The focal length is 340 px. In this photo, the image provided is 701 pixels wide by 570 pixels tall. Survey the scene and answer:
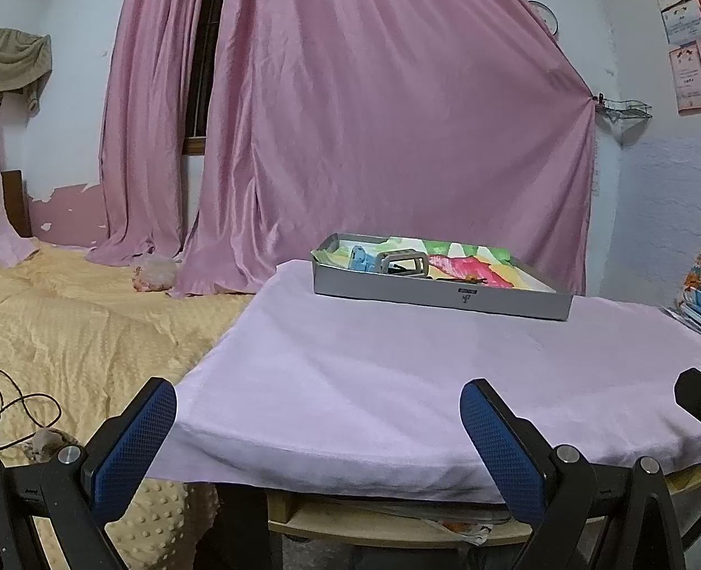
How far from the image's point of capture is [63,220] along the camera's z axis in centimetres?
152.8

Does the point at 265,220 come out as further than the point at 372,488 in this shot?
Yes

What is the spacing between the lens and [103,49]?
1174 millimetres

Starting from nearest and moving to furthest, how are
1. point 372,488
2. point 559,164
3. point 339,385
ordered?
1. point 372,488
2. point 339,385
3. point 559,164

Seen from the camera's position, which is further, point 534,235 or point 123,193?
point 123,193

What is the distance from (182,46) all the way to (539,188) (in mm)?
1616

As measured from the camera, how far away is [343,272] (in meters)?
0.392

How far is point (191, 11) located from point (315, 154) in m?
0.952

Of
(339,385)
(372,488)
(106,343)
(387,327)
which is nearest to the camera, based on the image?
(372,488)

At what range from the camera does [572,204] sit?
3.842 feet

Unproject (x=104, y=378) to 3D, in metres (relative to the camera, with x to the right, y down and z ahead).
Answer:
(-0.489, 0.190, 0.540)

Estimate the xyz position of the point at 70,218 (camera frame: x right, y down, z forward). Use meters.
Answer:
(-1.656, -0.402, 1.518)

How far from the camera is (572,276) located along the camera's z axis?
4.102ft

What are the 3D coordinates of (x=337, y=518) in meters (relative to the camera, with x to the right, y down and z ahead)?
(-0.007, 0.209, 0.256)

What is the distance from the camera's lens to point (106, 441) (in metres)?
0.062

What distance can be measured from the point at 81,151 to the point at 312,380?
2027mm

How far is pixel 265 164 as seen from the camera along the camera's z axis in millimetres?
1118

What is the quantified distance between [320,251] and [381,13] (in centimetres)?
116.7

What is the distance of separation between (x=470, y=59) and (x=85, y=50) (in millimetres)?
2052

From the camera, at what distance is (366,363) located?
267mm

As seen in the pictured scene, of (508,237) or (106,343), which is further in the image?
(508,237)

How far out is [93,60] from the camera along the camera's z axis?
3.930ft

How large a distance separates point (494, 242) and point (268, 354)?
1154 mm
